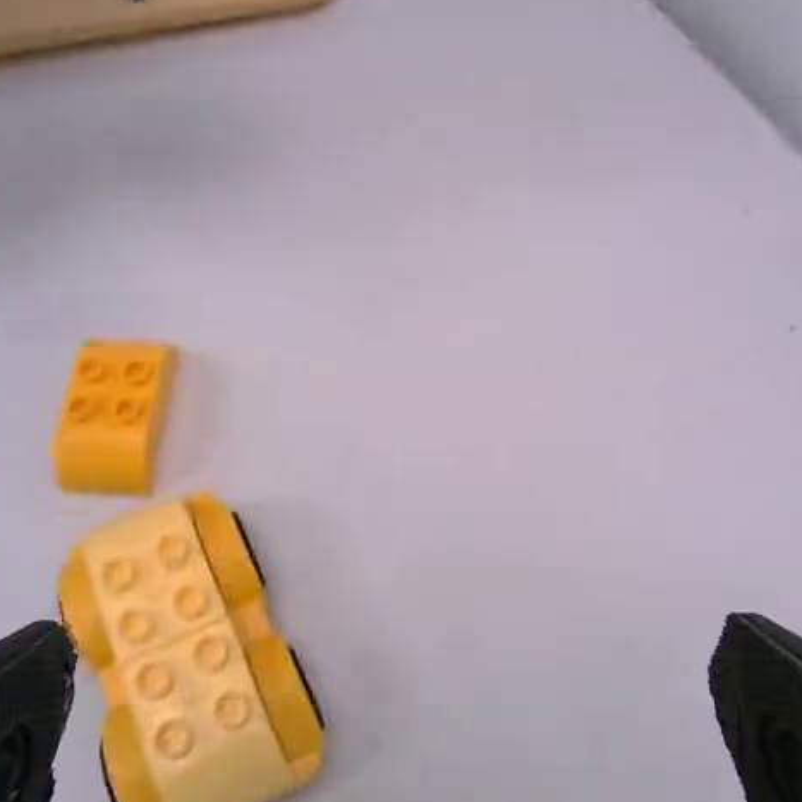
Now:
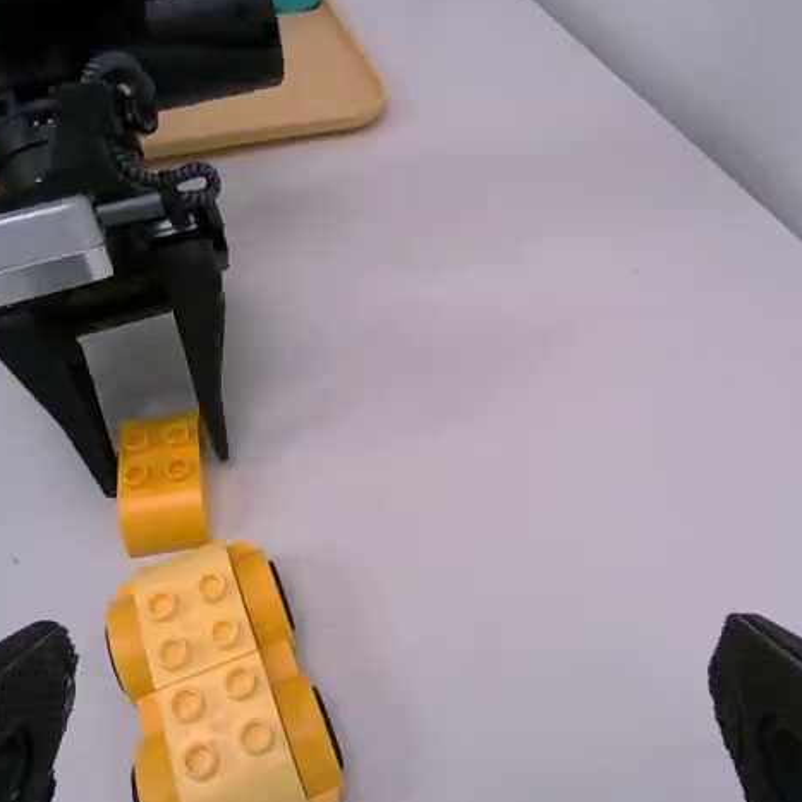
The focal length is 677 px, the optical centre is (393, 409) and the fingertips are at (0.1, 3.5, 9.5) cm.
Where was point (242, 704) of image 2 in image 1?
[214, 676]
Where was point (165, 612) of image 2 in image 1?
[123, 580]
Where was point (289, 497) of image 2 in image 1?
[248, 436]
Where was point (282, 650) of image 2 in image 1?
[252, 610]
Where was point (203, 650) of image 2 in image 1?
[167, 621]
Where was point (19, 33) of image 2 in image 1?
out of view
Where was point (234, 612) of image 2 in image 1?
[198, 578]
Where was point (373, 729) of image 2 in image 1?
[352, 681]
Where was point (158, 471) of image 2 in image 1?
[106, 407]
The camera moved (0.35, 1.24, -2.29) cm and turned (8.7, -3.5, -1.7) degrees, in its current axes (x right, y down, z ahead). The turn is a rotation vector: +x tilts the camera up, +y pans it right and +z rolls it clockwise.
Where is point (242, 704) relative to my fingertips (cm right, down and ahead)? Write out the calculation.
Match in image 1: (214, 676)
Lens distortion: small
Corrected for the turn = (214, 676) rotated by (-8.7, 3.5, 1.7) degrees = (236, 793)
Shift in y = 793 - 704 = 89 px
Pixels from centre = 793 - 409 = 384 px
Depth = (focal length * move down - pixels from centre * move ahead) / shift = (677 * 1.24 - 384 * (-2.29)) / 89 = (839.48 - (-879.36)) / 89 = 1718.84 / 89 = 19.3 cm
Right of the camera = (x - centre x) * depth / focal length = (242 - 393) * 19.3 / 677 = -4.3 cm
Down from the camera = (y - centre y) * depth / focal length = (704 - 409) * 19.3 / 677 = 8.4 cm
From the fingertips = (right, down, depth) - fingertips = (-4.3, 8.4, 19.3) - (0.1, 3.5, 9.5) = (-4.4, 4.9, 9.8) cm
Would the fingertips close on that exact spot? no
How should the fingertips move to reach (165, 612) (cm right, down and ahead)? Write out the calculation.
Match in image 1: (123, 580)
Lens distortion: small
Corrected for the turn = (123, 580) rotated by (-8.7, 3.5, 1.7) degrees = (151, 681)
Shift in y = 681 - 612 = 69 px
Pixels from centre = 681 - 409 = 272 px
Depth = (focal length * move down - pixels from centre * move ahead) / shift = (677 * 1.24 - 272 * (-2.29)) / 69 = (839.48 - (-622.88)) / 69 = 1462.36 / 69 = 21.2 cm
Right of the camera = (x - centre x) * depth / focal length = (165 - 393) * 21.2 / 677 = -7.1 cm
Down from the camera = (y - centre y) * depth / focal length = (612 - 409) * 21.2 / 677 = 6.4 cm
From the fingertips = (right, down, depth) - fingertips = (-7.1, 6.4, 21.2) - (0.1, 3.5, 9.5) = (-7.2, 2.9, 11.7) cm
Would the fingertips close on that exact spot? no
